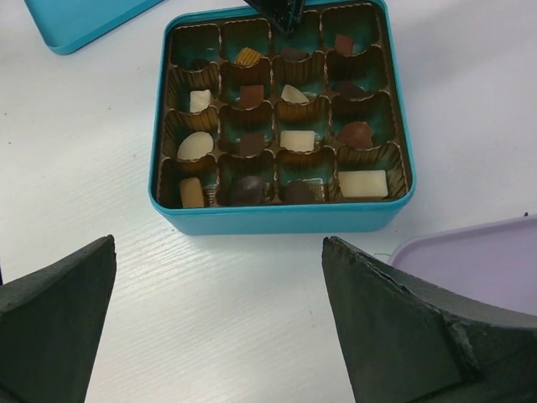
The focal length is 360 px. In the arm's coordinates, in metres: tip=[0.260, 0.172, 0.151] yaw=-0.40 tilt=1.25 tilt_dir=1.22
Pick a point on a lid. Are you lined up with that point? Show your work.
Lid: pixel (73, 21)
Where the gripper would land if lowered straight down: (247, 288)
Offset right in the picture ≈ -0.192 m
Offset up in the picture ≈ 0.308 m
Picture right, in the arm's axes = (cos(yaw), sin(yaw)) = (cos(-0.40), sin(-0.40)) = (0.921, -0.389)
Picture up, in the arm's axes = (-sin(yaw), cos(yaw)) = (0.389, 0.921)
Move = offset right × picture right + offset up × picture up = -0.192 × (0.921, -0.389) + 0.308 × (0.389, 0.921) = (-0.057, 0.358) m
Target = tip + move = (0.260, 0.172) + (-0.057, 0.358) = (0.203, 0.530) m
Distance to move = √((-0.057)² + 0.358²) = 0.363 m
Lined up (within 0.02 m)? 0.363 ≥ 0.02, so no
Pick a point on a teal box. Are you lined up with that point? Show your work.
Teal box: pixel (206, 37)
Where the gripper would land if lowered straight down: (247, 288)
Offset right in the picture ≈ -0.025 m
Offset up in the picture ≈ 0.209 m
Picture right, in the arm's axes = (cos(yaw), sin(yaw)) = (cos(-0.40), sin(-0.40)) = (0.921, -0.389)
Picture up, in the arm's axes = (-sin(yaw), cos(yaw)) = (0.389, 0.921)
Move = offset right × picture right + offset up × picture up = -0.025 × (0.921, -0.389) + 0.209 × (0.389, 0.921) = (0.058, 0.202) m
Target = tip + move = (0.260, 0.172) + (0.058, 0.202) = (0.318, 0.374) m
Distance to move = √(0.058² + 0.202²) = 0.210 m
Lined up (within 0.02 m)? 0.210 ≥ 0.02, so no
